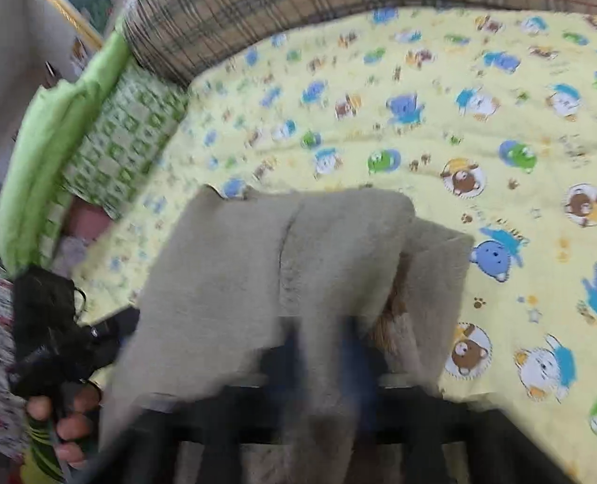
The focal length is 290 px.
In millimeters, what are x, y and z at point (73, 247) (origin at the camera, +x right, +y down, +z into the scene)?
(-536, 6, 538)

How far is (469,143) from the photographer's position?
0.173m

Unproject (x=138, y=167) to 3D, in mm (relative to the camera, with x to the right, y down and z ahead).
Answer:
(-351, -163, 555)

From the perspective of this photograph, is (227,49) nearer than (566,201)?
No

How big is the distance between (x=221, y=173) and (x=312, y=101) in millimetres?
146

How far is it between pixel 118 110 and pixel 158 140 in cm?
13.6

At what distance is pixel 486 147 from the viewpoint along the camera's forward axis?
16.5cm

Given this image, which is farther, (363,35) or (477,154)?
(363,35)

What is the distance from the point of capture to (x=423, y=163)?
0.622 ft

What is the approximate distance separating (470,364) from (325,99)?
0.265 metres

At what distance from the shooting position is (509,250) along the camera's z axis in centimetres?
13.8

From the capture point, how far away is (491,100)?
6.49 inches

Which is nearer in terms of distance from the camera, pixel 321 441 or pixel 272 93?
pixel 321 441

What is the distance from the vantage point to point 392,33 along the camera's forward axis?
9.56 inches

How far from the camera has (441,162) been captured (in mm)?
182

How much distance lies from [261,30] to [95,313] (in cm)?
53.0

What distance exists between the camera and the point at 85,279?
495 millimetres

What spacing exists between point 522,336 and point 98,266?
0.641 m

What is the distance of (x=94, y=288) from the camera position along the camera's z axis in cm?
44.6

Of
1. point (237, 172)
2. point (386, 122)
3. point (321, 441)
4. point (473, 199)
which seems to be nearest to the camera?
point (321, 441)

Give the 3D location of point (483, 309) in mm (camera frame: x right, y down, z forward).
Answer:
(100, 37, 133)

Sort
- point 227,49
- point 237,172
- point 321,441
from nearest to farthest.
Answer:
1. point 321,441
2. point 237,172
3. point 227,49

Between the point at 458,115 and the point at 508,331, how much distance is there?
0.157 metres
